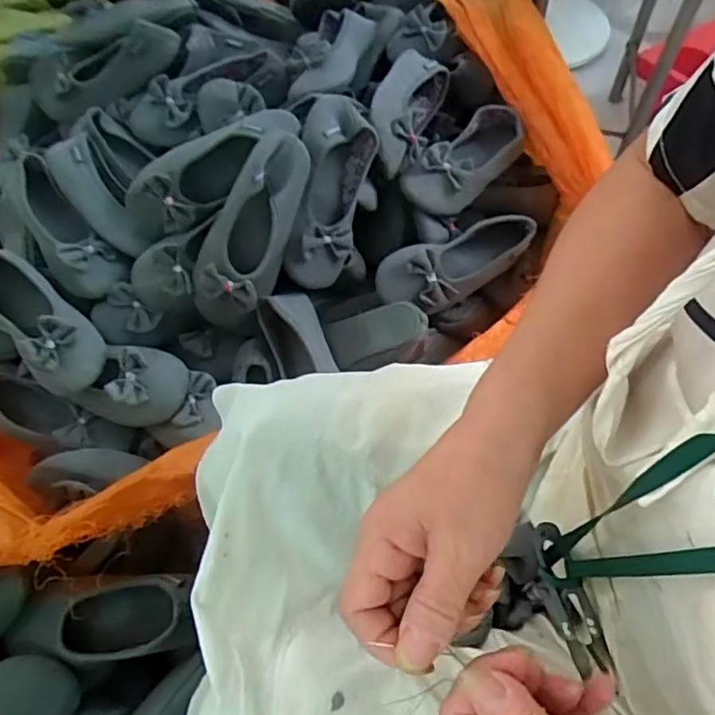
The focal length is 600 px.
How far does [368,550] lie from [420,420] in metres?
0.177

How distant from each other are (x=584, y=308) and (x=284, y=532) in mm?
258

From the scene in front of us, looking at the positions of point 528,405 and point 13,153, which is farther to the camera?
point 13,153

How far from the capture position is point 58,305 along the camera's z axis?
781mm

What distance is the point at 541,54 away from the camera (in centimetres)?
85.7

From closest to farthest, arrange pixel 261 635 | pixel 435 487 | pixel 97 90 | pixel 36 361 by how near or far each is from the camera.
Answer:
pixel 435 487 < pixel 261 635 < pixel 36 361 < pixel 97 90

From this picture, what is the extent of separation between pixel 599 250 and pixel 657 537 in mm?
152

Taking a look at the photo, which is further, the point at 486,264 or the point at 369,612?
the point at 486,264

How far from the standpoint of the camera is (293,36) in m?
1.233

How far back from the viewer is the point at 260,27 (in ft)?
3.926

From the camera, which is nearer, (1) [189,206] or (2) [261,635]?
(2) [261,635]

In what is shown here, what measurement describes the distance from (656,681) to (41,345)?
72.9cm

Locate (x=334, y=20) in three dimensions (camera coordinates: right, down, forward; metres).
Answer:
(-0.040, -0.577, 1.029)

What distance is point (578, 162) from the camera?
0.851 metres

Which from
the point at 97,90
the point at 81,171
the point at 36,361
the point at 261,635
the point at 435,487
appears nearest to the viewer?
the point at 435,487

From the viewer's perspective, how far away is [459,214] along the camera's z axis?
90.5 centimetres

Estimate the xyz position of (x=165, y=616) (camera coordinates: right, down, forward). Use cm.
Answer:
(-20.9, 28.2, 65.4)

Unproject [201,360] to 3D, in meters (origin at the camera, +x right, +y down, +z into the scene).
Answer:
(-0.216, 0.004, 0.830)

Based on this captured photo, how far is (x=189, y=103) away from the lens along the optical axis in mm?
907

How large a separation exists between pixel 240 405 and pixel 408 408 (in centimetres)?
13.5

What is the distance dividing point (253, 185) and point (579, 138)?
1.520 ft

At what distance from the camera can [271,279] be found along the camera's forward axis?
77.1cm

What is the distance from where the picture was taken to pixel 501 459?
0.282m
